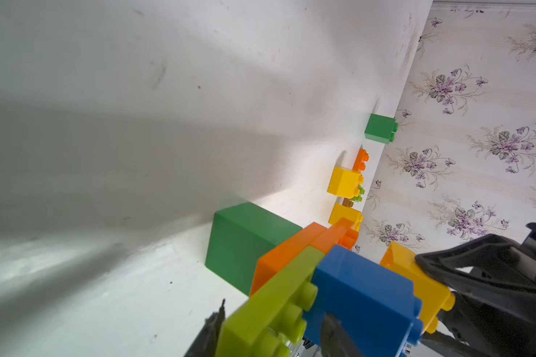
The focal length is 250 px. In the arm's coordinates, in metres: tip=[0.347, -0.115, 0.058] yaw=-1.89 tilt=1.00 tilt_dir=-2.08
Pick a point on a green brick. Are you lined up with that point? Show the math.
Green brick: pixel (243, 244)
Spot straight below the gripper: (183, 260)
Error right in the picture ≈ 0.023 m
Error up in the picture ≈ 0.001 m
Picture right, in the arm's axes = (cos(yaw), sin(yaw)) = (cos(-1.89), sin(-1.89)) = (-0.314, -0.949)
Picture up, in the arm's axes = (-sin(yaw), cos(yaw)) = (0.949, -0.314)
Move = error right * picture right + error up * picture up = 0.023 * (-0.314, -0.949) + 0.001 * (0.949, -0.314) = (-0.006, -0.022) m
Target = tip + move = (0.347, -0.115) + (-0.006, -0.022) = (0.341, -0.137) m
Distance to move = sqrt((-0.006)^2 + (-0.022)^2) = 0.023 m
Lined up (within 0.02 m)? 0.023 >= 0.02, so no
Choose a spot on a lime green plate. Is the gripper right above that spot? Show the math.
Lime green plate: pixel (270, 322)
Spot straight below the gripper: (183, 260)
Error right in the picture ≈ -0.011 m, after correcting for the viewing angle (in raw pixels, the point is right of the landing spot)
Error up in the picture ≈ 0.026 m, after correcting for the viewing angle (in raw pixels, the point is below the landing spot)
Picture right, in the arm's axes = (cos(yaw), sin(yaw)) = (cos(-1.89), sin(-1.89)) = (-0.314, -0.949)
Picture up, in the arm's axes = (-sin(yaw), cos(yaw)) = (0.949, -0.314)
Move = error right * picture right + error up * picture up = -0.011 * (-0.314, -0.949) + 0.026 * (0.949, -0.314) = (0.028, 0.002) m
Target = tip + move = (0.347, -0.115) + (0.028, 0.002) = (0.375, -0.113) m
Distance to move = sqrt(0.028^2 + 0.002^2) = 0.028 m
Lined up (within 0.02 m)? 0.028 >= 0.02, so no
